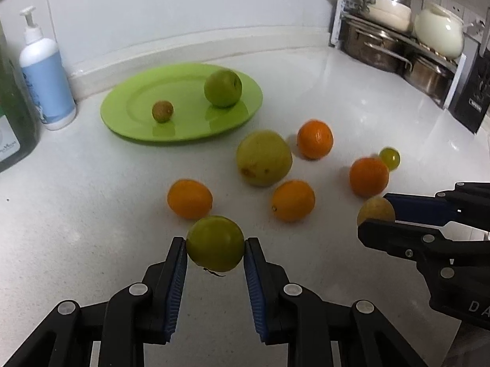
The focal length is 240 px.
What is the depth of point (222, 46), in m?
0.45
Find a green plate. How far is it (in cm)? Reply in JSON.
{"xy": [135, 100], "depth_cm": 32.8}
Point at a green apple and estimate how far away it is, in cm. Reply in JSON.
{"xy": [223, 88], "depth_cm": 28.0}
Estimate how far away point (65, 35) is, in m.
0.28
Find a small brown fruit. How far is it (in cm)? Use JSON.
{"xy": [163, 111], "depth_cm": 27.4}
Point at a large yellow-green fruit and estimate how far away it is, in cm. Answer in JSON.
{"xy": [263, 158], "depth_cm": 19.4}
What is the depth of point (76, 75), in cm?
33.6
